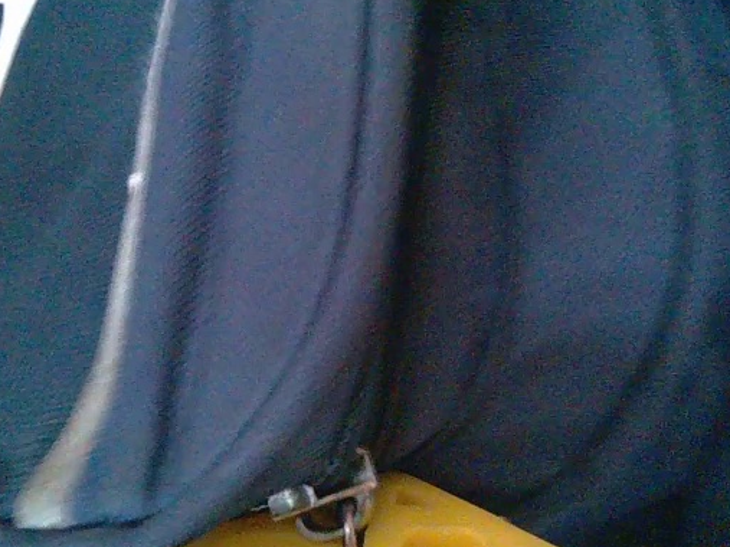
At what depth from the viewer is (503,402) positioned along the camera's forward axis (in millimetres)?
88

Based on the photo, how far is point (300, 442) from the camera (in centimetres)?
6.7

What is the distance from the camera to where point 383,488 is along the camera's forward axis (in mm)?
82

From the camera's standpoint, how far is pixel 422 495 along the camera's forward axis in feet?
0.261

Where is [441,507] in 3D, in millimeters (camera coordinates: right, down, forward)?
(10, 32, 76)

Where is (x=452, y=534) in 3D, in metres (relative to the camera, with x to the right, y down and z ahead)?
(0.011, 0.033, 0.070)

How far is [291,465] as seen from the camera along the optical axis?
0.223ft

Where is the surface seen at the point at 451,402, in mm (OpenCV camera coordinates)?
(13, 19, 86)

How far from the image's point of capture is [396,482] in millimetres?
85

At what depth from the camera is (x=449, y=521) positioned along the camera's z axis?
72mm

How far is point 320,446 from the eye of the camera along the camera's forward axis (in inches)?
2.76

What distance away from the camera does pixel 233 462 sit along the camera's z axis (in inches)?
2.58
